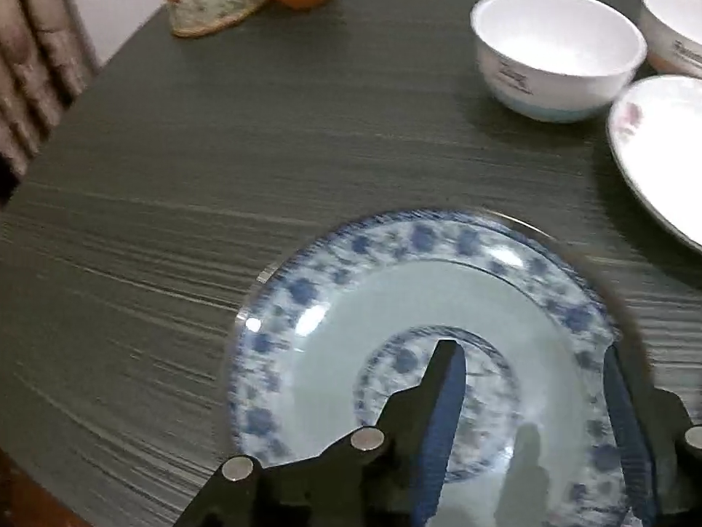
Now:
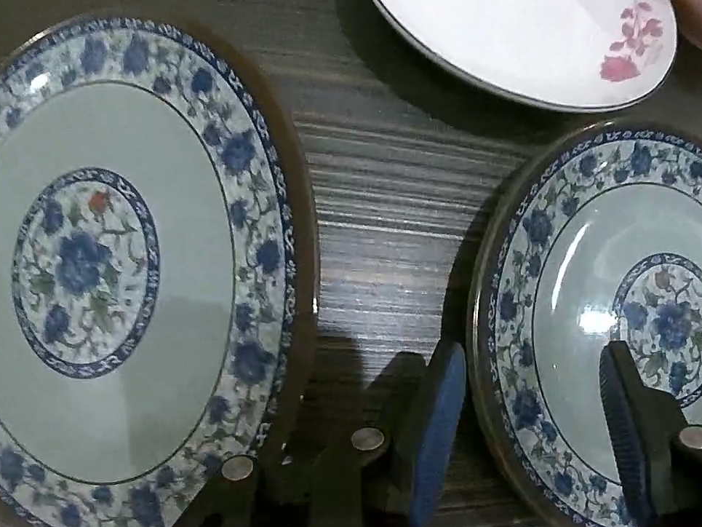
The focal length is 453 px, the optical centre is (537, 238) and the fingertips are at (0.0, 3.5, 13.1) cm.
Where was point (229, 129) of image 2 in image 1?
[567, 302]
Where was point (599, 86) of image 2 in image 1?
out of view
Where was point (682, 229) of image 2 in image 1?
out of view
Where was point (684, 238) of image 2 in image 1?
out of view
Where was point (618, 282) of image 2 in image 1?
out of view
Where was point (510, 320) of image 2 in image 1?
out of view
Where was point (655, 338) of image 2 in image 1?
out of view
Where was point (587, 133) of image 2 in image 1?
out of view
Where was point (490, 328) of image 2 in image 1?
out of view
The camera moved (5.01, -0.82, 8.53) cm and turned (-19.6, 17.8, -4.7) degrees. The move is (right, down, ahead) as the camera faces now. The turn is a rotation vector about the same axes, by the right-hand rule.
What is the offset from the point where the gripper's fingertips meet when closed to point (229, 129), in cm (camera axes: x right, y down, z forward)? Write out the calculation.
Match in image 1: (567, 302)
Lens distortion: too large to triangulate
Estimated depth ≈ 12.2 cm
Right of the camera ≈ -10.3 cm
Down from the camera ≈ -3.6 cm
From the fingertips = (right, down, depth) - fingertips = (-10.3, -3.6, 12.2) - (0.0, 3.5, 13.1) = (-10.3, -7.1, -0.9) cm
If I closed now, would that point be between the fingertips? no
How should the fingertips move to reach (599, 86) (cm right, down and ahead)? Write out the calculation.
Match in image 1: out of view, so can't triangulate
Estimated depth ≈ 19.9 cm
Right of the camera ≈ 2.9 cm
Down from the camera ≈ -7.0 cm
From the fingertips = (right, down, depth) - fingertips = (2.9, -7.0, 19.9) - (0.0, 3.5, 13.1) = (2.9, -10.5, 6.8) cm
If I closed now, would that point be between the fingertips? no
